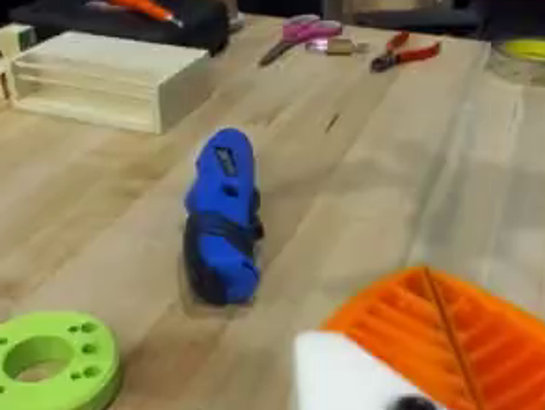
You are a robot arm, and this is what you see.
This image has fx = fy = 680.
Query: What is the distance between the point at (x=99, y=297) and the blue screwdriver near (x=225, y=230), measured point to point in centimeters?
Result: 9.6 centimetres.
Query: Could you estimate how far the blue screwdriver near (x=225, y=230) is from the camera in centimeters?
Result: 45.5 centimetres.
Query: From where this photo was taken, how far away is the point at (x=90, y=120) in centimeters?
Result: 69.8 centimetres.
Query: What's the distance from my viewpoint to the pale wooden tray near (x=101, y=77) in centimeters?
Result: 68.8 centimetres.
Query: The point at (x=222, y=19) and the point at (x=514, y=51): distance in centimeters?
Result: 35.8 centimetres.
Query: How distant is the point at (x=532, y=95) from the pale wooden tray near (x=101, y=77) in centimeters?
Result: 46.6 centimetres.
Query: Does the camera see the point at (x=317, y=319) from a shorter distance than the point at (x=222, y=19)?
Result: Yes.
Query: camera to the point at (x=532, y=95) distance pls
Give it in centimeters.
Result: 75.9 centimetres.
